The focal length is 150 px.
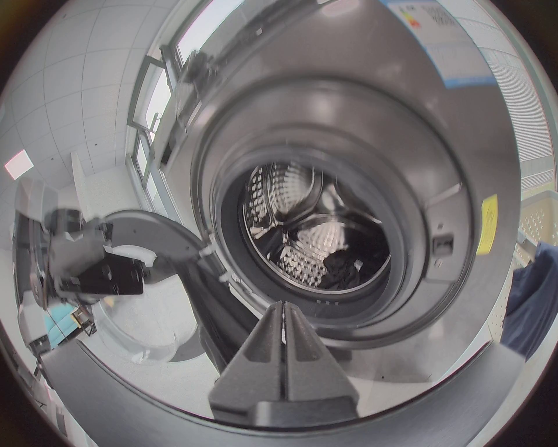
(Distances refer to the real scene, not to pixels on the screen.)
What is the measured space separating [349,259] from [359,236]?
12.5cm

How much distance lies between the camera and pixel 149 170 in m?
2.044

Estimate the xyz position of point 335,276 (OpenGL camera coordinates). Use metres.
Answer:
(0.144, -0.136, -0.363)

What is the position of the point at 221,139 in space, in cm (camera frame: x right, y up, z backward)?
(-8.4, 12.0, -19.1)

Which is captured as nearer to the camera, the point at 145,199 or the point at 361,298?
the point at 361,298

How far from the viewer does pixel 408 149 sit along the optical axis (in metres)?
0.090

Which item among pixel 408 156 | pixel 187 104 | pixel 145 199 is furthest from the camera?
pixel 145 199

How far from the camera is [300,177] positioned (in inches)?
18.29

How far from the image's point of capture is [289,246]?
0.587 m

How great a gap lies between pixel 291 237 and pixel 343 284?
0.959ft

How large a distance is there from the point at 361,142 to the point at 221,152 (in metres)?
0.185

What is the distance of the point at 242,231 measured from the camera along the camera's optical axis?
34.2 centimetres

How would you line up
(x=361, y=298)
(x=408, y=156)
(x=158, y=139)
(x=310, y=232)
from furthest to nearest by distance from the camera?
(x=310, y=232) > (x=158, y=139) > (x=361, y=298) > (x=408, y=156)

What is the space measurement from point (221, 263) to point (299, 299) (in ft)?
0.648

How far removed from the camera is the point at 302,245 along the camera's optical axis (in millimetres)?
561

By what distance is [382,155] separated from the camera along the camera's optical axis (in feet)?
0.347

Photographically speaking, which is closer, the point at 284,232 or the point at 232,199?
the point at 232,199

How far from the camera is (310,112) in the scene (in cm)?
12.0

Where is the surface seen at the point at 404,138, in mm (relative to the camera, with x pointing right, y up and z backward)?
(98, 67, -88)

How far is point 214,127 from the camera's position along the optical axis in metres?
0.184

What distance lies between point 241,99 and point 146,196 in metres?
4.026

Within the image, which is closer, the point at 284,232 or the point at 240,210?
the point at 240,210

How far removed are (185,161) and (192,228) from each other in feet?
0.579
